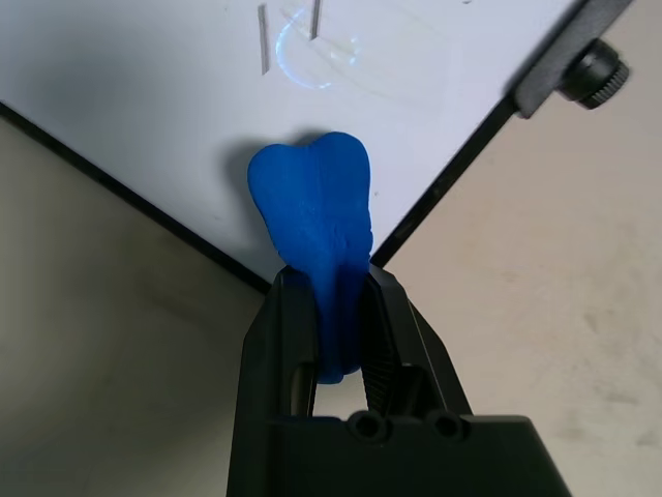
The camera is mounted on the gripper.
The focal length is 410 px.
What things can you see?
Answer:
A soft blue object, a white board, a black knob, gripper jaws
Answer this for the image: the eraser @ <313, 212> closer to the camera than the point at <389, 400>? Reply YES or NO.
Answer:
NO
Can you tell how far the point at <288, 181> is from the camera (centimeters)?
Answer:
11.3
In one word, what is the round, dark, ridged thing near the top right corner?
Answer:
Knob
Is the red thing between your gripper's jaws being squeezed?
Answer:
It's squeezed, but it's blue, not red.
